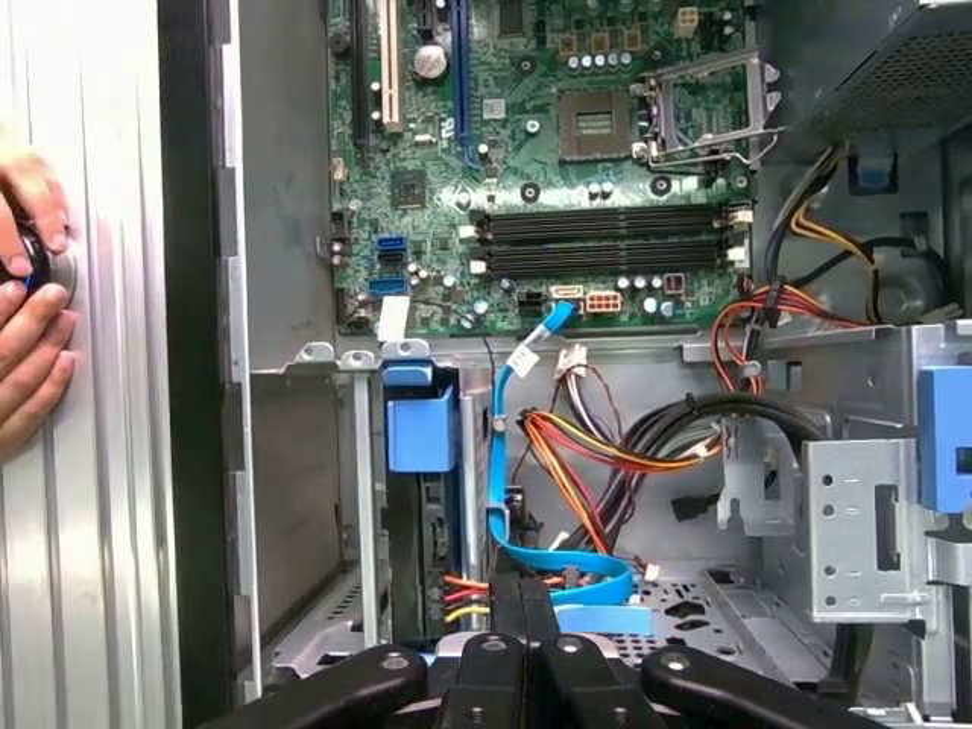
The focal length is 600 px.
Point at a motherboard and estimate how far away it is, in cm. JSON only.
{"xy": [538, 152], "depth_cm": 35.2}
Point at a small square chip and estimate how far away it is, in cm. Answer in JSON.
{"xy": [410, 183], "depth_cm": 35.7}
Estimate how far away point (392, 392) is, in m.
0.218
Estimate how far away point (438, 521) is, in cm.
22.1
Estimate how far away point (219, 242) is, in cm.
21.1
